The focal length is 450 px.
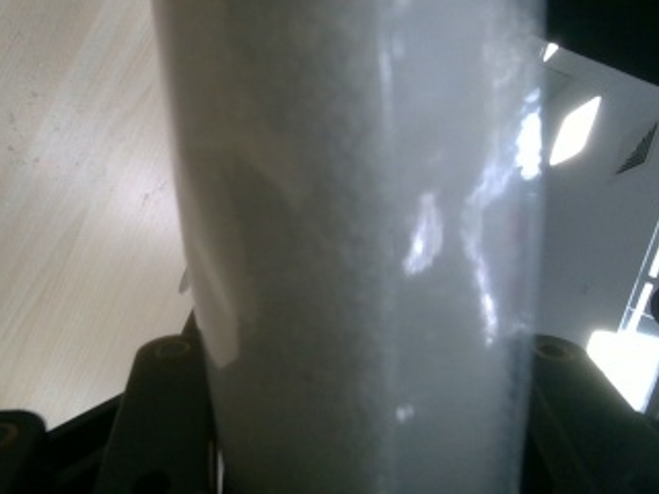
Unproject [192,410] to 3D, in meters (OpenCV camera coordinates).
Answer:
(-0.020, 0.023, 0.062)

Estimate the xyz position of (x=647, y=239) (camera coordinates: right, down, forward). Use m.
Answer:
(1.904, -0.043, 2.837)

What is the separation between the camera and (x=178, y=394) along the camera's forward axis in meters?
0.07

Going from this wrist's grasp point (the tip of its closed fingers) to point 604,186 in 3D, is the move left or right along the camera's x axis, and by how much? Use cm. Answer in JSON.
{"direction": "right", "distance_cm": 182.3}

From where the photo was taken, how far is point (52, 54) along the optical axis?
0.19m

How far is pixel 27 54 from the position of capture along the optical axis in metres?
0.17

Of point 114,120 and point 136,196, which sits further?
point 136,196

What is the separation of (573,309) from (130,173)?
3.30m

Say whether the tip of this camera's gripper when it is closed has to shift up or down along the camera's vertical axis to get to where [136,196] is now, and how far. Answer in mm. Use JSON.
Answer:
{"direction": "up", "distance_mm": 43}

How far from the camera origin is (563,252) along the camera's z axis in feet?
10.59

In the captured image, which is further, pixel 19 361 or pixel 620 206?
pixel 620 206

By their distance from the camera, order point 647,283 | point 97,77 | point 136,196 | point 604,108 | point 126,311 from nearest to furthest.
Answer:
1. point 97,77
2. point 136,196
3. point 126,311
4. point 647,283
5. point 604,108

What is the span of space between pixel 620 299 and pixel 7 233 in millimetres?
3289

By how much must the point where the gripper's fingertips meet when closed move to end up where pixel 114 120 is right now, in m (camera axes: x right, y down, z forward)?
(-0.126, -0.081, 0.140)

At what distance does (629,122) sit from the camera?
3106 millimetres

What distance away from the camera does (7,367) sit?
9.42 inches

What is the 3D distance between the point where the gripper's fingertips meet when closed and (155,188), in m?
0.27

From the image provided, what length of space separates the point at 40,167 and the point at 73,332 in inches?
5.58

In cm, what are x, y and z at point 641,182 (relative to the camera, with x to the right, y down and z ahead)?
(194.2, -40.6, 294.8)

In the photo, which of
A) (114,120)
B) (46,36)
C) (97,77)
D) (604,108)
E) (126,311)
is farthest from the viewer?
(604,108)

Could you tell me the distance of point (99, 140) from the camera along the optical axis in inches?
9.68

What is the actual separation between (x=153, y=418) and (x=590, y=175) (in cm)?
367.2

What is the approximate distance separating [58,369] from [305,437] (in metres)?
0.31

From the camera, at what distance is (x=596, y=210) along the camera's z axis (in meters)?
3.12

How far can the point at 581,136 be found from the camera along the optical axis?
3.33 m

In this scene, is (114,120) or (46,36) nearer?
(46,36)

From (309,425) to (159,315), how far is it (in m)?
0.46
